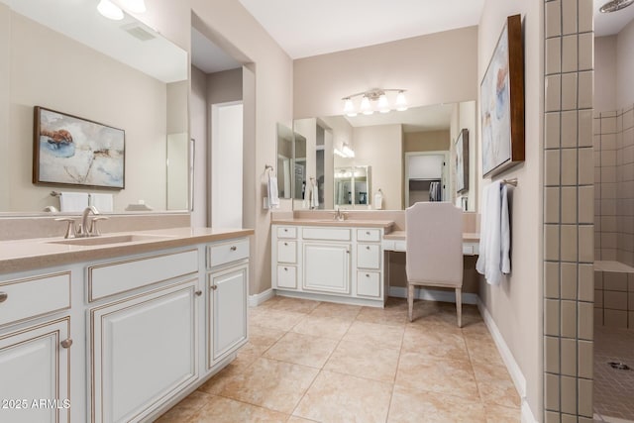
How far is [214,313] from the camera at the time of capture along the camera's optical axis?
5.28ft

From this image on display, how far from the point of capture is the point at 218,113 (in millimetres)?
3994

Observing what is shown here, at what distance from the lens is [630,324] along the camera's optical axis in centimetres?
240

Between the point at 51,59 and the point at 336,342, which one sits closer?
the point at 51,59

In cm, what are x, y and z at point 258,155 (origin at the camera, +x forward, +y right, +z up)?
(306, -58, 56)

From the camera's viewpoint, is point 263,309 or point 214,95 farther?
point 214,95

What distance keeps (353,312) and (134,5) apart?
8.94 ft

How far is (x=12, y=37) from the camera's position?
1277 millimetres

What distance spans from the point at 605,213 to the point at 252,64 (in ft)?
11.5

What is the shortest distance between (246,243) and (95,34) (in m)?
1.36

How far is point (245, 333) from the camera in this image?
6.17ft

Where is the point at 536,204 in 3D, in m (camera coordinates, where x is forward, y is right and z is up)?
(1.28, 0.91, 0.03)

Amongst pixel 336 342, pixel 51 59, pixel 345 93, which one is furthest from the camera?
pixel 345 93

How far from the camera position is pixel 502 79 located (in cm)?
173

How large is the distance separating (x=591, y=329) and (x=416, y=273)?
4.83ft

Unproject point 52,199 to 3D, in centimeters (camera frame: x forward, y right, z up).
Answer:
(143, -122, 6)

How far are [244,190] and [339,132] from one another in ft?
4.30

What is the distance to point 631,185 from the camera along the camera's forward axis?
8.40 ft

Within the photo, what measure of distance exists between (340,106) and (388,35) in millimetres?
857

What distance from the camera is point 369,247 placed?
2.92 metres

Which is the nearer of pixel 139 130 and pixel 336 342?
pixel 139 130

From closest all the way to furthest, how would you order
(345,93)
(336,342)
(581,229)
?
(581,229)
(336,342)
(345,93)

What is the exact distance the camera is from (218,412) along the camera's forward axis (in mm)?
1445
